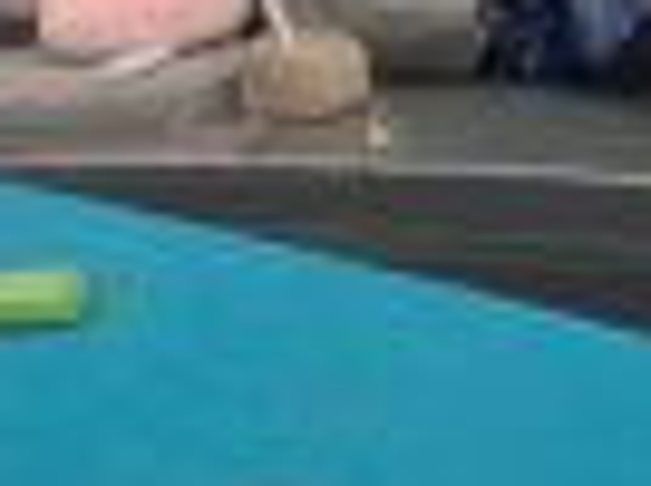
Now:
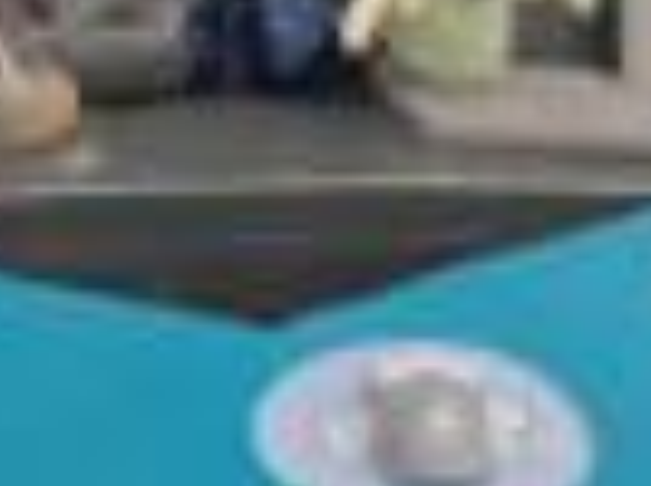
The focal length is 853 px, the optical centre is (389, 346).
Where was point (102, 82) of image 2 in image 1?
[389, 54]
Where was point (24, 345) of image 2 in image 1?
[381, 342]
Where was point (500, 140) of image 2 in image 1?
out of view
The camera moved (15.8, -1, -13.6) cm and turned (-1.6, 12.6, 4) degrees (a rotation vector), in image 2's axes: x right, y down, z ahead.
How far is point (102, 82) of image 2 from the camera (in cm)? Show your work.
In image 1: (389, 54)
Lens distortion: too large to triangulate
Depth ~ 114.4 cm
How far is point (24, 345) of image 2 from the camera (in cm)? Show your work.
In image 1: (381, 342)
Lens distortion: too large to triangulate
Depth ~ 56.6 cm
